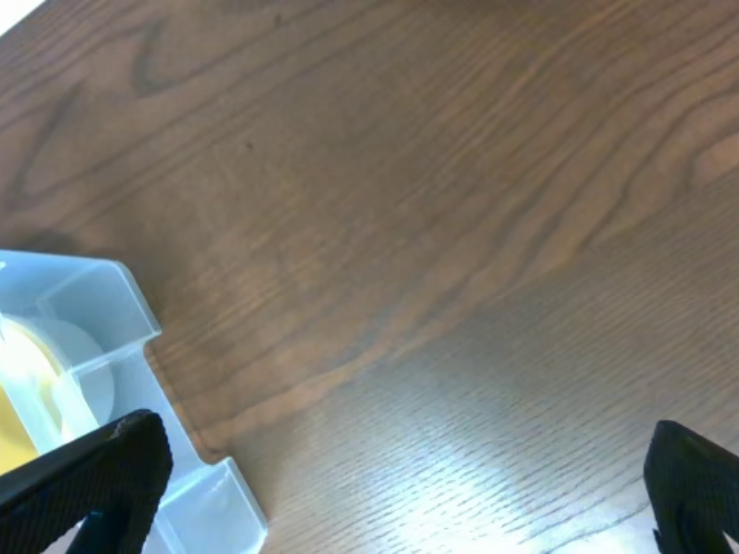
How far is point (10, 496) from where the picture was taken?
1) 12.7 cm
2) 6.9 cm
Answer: 2
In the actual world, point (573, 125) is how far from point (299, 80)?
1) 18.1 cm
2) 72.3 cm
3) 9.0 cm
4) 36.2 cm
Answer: 1
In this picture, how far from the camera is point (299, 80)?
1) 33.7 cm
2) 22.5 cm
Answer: 1
